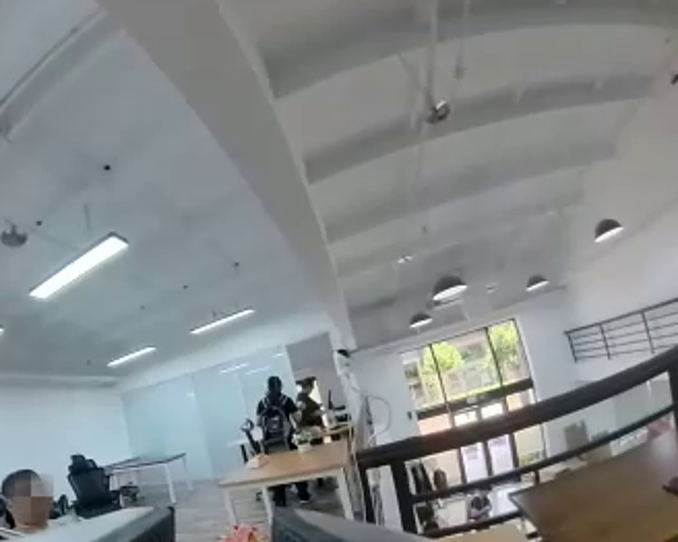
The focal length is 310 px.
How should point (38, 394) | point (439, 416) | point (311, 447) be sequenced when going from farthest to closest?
point (439, 416), point (38, 394), point (311, 447)

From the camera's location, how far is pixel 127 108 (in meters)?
2.102

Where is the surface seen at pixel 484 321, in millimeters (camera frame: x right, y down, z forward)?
(3130, 935, 6858)

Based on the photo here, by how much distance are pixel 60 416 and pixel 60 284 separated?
412.0 cm

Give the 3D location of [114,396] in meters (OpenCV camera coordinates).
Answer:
(-4.898, 2.640, 5.280)

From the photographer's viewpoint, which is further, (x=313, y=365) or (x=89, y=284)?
(x=313, y=365)

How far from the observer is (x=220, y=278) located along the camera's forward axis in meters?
5.213

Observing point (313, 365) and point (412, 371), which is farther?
point (412, 371)

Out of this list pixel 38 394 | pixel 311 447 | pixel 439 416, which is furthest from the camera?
pixel 439 416

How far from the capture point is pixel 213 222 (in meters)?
3.900

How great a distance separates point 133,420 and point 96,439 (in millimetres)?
916

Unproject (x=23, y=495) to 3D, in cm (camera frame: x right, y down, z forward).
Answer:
(-124.9, 88.0, 59.9)

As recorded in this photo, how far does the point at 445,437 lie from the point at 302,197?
120.3cm

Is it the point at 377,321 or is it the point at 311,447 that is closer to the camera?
the point at 311,447

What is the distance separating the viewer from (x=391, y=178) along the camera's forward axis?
14.649 ft

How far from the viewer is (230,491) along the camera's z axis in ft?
6.077

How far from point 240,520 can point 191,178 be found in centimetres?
389.9

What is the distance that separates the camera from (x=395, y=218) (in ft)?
16.358

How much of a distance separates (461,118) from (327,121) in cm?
160.6

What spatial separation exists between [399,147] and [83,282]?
4.535 meters

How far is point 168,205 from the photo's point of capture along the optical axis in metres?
3.275

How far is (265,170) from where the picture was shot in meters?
1.256

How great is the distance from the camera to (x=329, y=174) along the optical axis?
12.411 feet
